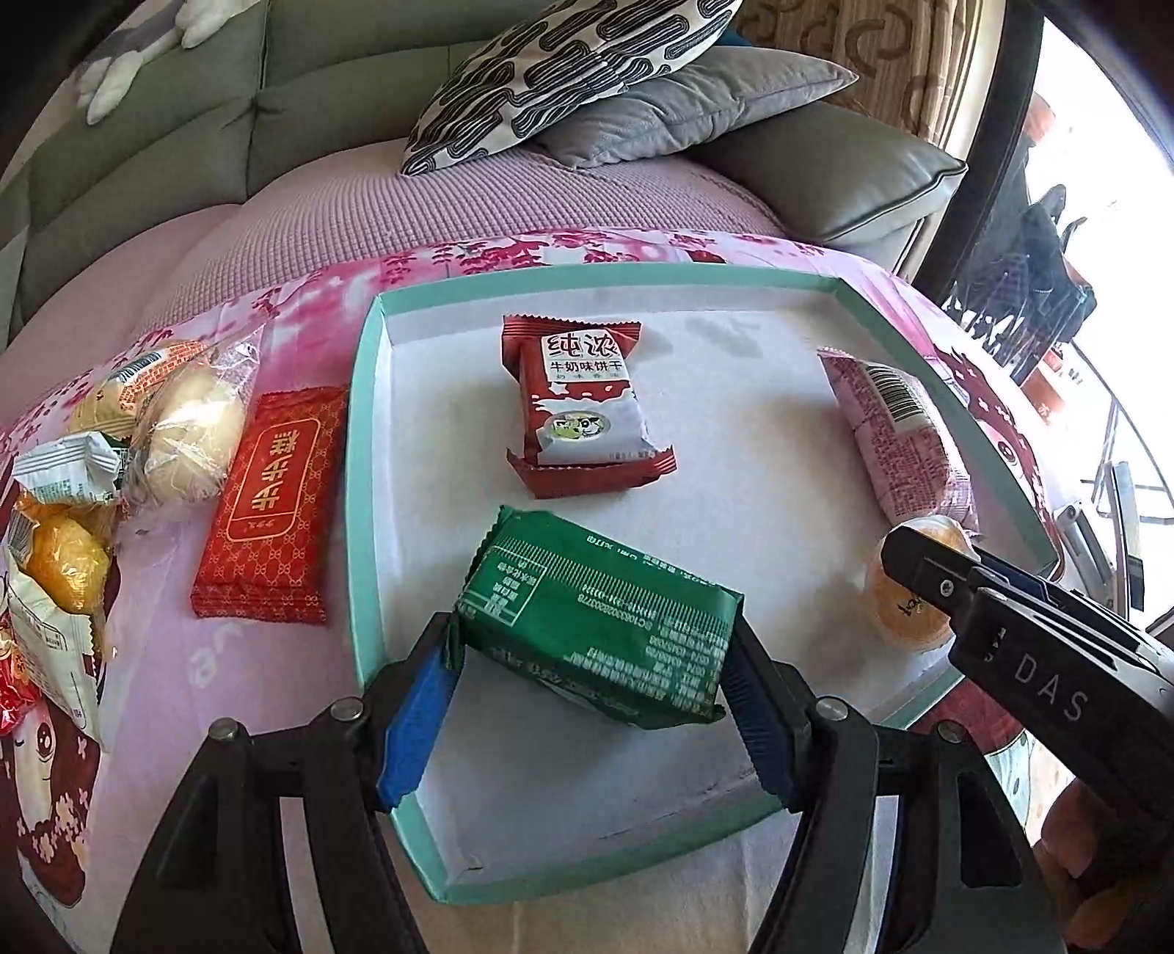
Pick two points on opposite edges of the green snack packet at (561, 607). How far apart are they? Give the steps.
Real span: about 6.5 cm
Edge pixels: (469, 568), (721, 675)
Apparent span = sqrt((721 - 469)^2 + (675 - 568)^2) = 274 px
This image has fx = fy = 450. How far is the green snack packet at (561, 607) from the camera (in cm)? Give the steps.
Distance from the camera = focal length * real span / apparent span = 450 * 6.5 / 274 = 10.7 cm
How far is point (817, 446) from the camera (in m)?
0.186
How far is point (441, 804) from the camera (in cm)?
10.0
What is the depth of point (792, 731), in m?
0.069
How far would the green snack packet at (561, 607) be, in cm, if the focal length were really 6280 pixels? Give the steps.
Distance from the camera = focal length * real span / apparent span = 6280 * 6.5 / 274 = 149.0 cm
